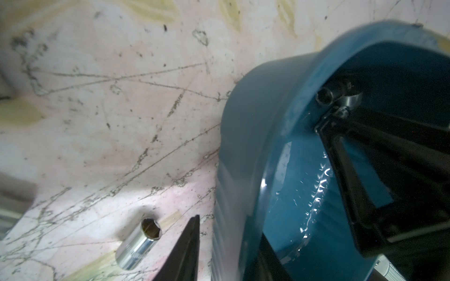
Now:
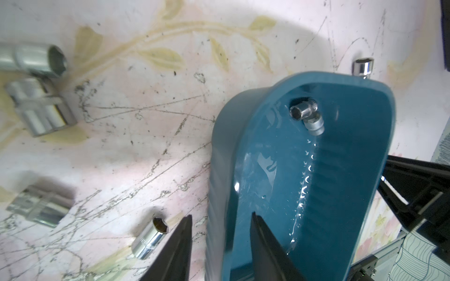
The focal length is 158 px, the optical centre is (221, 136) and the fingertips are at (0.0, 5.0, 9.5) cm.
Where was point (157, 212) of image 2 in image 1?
[147, 212]
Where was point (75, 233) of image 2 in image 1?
[41, 239]
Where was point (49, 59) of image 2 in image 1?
out of view
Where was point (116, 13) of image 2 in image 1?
out of view
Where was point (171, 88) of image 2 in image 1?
[161, 51]
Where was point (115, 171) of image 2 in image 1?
[88, 164]
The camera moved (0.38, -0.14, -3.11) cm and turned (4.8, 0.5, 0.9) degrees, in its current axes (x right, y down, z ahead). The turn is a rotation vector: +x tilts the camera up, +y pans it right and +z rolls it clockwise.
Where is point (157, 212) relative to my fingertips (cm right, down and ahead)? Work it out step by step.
Same point in image 1: (147, 212)
Lens distortion: small
Corrected for the turn = (147, 212) rotated by (-4.8, -0.5, -0.9) degrees = (143, 231)
Disparity in y = 231 − 212 = 19 px
Pixels from centre = 231 − 136 = 95 px
Depth = (focal length × move down − pixels from centre × move ahead) ÷ disparity = (158 × (-0.14) − 95 × (-3.11)) ÷ 19 = (-22.12 − (-295.45)) ÷ 19 = 273.33 ÷ 19 = 14.4 cm
Right of the camera ≈ -5.9 cm
Down from the camera ≈ 6.4 cm
Offset = (right, down, depth) − fingertips = (-5.9, 6.4, 14.4) − (0.0, 5.0, 9.5) = (-5.9, 1.4, 4.9) cm
Between the fingers? no
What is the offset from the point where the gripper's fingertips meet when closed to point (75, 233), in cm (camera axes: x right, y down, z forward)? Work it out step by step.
Same point in image 1: (41, 239)
Lens distortion: small
Corrected for the turn = (41, 239) rotated by (-4.8, -0.5, -0.9) degrees = (28, 263)
Disparity in x = 28 − 75 = -47 px
Pixels from centre = 28 − 221 = -193 px
Depth = (focal length × move right − pixels from centre × move ahead) ÷ disparity = (158 × 0.38 − (-193) × (-3.11)) ÷ (-47) = (60.04 − 600.23) ÷ (-47) = -540.19 ÷ (-47) = 11.5 cm
Right of the camera ≈ -10.7 cm
Down from the camera ≈ 6.6 cm
Offset = (right, down, depth) − fingertips = (-10.7, 6.6, 11.5) − (0.0, 5.0, 9.5) = (-10.7, 1.6, 2.0) cm
Between the fingers? no
